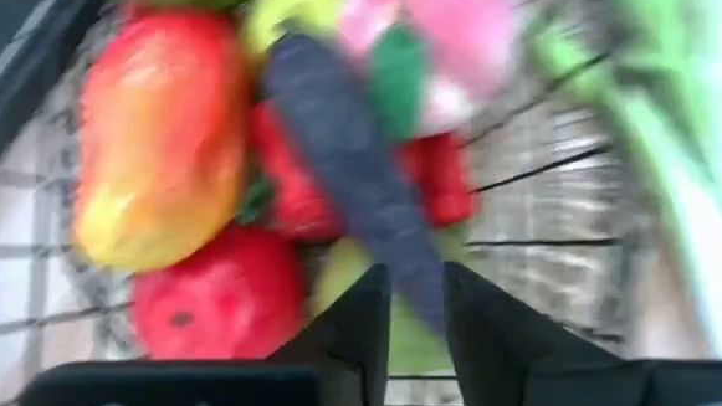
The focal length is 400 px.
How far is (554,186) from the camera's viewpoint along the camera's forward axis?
234mm

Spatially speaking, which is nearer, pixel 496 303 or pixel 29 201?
pixel 496 303

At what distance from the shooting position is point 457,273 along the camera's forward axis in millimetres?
95

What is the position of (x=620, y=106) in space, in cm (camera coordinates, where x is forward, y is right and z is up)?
(23.4, 15.6, 5.8)

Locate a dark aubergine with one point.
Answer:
[337,145]

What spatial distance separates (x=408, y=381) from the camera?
0.752 ft

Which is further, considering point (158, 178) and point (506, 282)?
point (506, 282)

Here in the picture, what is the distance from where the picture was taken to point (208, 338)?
158 mm

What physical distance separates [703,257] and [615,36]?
0.141 m

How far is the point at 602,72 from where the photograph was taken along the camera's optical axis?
0.780ft

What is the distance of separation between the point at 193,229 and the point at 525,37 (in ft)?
0.721

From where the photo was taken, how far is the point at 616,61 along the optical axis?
237 millimetres

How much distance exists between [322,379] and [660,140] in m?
0.270

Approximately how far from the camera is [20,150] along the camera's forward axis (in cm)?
28.1

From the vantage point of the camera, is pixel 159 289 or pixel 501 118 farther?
pixel 501 118

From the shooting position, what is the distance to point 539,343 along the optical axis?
0.062 meters

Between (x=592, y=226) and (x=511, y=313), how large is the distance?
18.9cm

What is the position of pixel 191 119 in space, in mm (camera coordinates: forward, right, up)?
(141, -58, 29)
